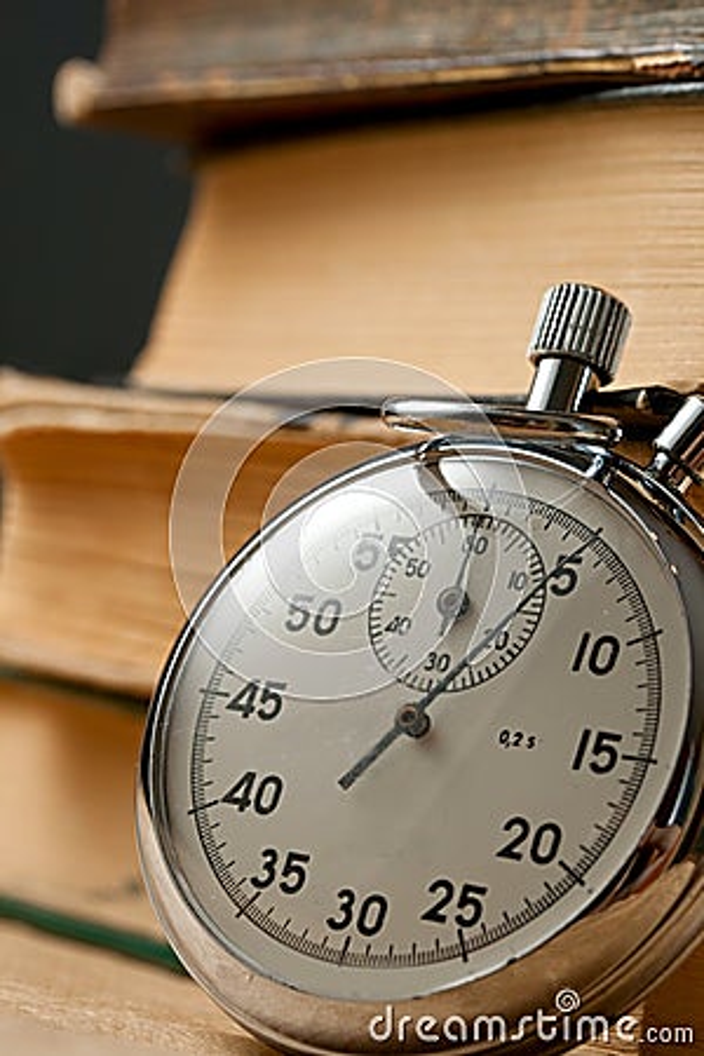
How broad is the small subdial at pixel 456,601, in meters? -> 0.016 meters
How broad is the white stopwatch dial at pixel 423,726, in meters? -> 0.047 meters
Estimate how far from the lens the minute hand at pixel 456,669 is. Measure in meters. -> 0.226 meters
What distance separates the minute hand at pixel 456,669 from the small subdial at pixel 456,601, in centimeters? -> 0.6 centimeters
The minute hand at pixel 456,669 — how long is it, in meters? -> 0.029 meters
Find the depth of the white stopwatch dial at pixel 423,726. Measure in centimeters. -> 22.4 centimeters
